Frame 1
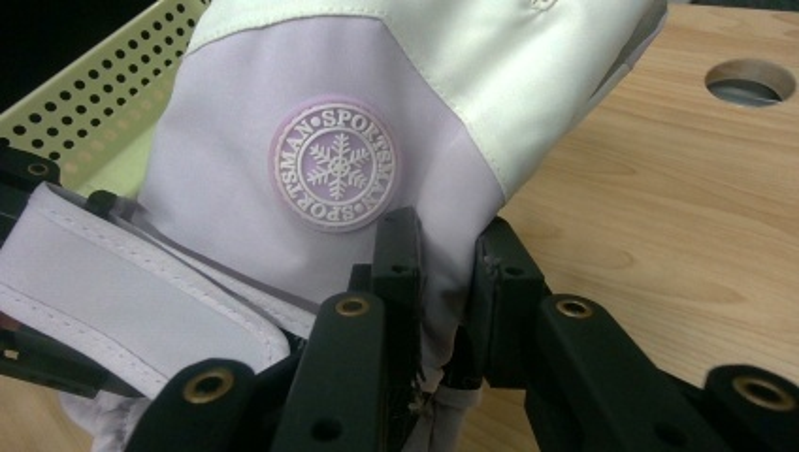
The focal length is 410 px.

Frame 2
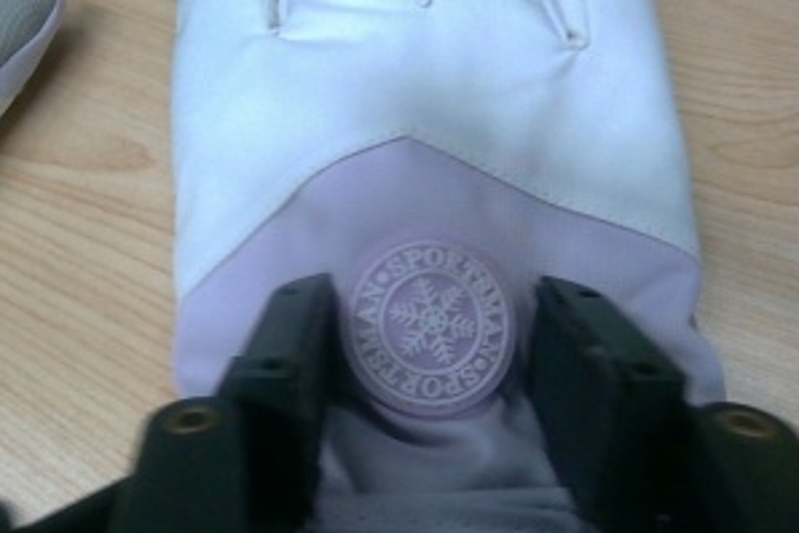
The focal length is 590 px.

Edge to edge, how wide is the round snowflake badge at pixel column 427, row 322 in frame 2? about 2.5 cm
